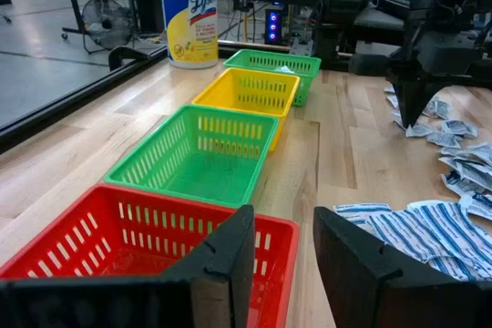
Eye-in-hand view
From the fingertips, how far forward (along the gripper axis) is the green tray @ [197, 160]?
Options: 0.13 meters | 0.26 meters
0.26 meters
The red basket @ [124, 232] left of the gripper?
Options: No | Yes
Yes
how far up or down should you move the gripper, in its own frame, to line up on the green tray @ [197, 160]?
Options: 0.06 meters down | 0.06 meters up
0.06 meters down
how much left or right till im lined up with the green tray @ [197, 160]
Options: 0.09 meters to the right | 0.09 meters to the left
0.09 meters to the left
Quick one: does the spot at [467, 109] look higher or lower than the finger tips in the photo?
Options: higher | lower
higher
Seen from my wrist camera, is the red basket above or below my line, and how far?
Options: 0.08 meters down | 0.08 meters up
0.08 meters down
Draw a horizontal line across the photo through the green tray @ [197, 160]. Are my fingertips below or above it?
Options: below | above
below
